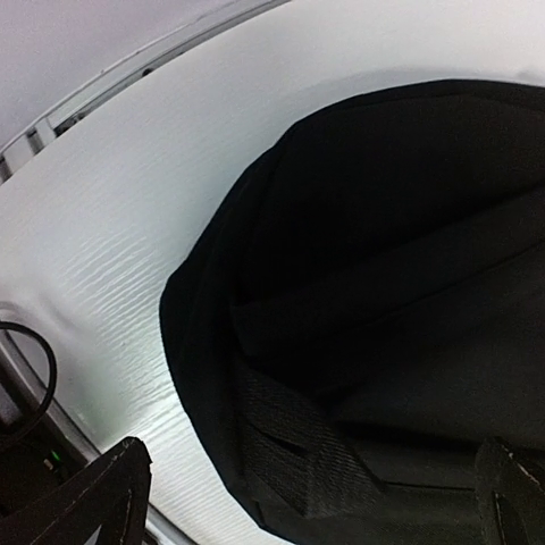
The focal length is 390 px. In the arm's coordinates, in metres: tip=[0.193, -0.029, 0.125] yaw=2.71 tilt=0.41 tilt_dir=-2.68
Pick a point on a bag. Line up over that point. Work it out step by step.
Bag: at (452, 283)
Going straight down, the gripper lands at: (259, 326)
Error right in the picture ≈ 0.089 m
Error up in the picture ≈ 0.030 m
Picture right, in the arm's axes = (cos(yaw), sin(yaw)) = (cos(2.71), sin(2.71)) = (-0.908, 0.418)
Picture up, in the arm's axes = (-sin(yaw), cos(yaw)) = (-0.418, -0.908)
Move = error right × picture right + error up × picture up = 0.089 × (-0.908, 0.418) + 0.030 × (-0.418, -0.908) = (-0.093, 0.010) m
Goal = tip + move = (0.193, -0.029) + (-0.093, 0.010) = (0.100, -0.019) m
Length of the move = √((-0.093)² + 0.010²) = 0.094 m
Lined up to begin with (within 0.02 m)? 0.094 ≥ 0.02, so no
